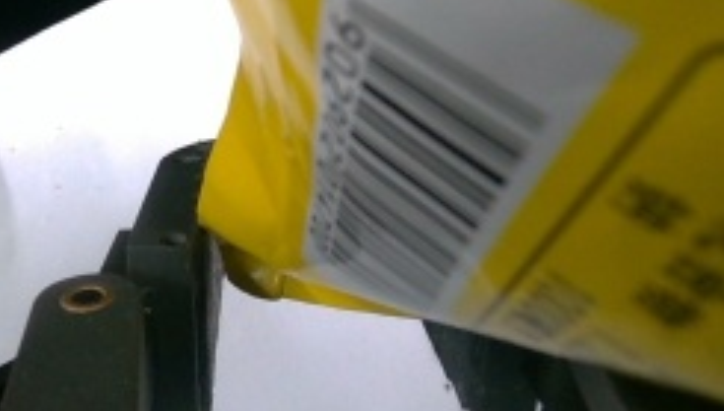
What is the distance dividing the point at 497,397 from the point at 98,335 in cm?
5.4

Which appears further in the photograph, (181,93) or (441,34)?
(181,93)

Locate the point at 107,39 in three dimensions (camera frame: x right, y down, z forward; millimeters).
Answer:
(-144, -94, 344)

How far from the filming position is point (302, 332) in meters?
0.227

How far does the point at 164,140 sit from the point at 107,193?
36 millimetres

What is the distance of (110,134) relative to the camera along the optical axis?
298mm

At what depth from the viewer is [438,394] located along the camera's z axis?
0.685ft

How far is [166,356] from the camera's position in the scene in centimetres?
8.0

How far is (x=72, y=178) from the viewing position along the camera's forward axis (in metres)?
0.284

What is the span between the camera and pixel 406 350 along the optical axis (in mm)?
219

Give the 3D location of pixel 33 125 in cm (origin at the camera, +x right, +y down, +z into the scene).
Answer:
(-17.0, -4.1, 31.0)

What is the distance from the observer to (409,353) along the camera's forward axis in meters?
0.218

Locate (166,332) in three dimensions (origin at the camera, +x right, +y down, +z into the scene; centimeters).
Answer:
(-2.4, 1.6, 7.9)

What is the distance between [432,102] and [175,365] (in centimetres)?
5.0

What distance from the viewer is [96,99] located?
1.031 feet

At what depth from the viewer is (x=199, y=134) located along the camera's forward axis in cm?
29.1

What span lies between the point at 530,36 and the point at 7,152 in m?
0.320
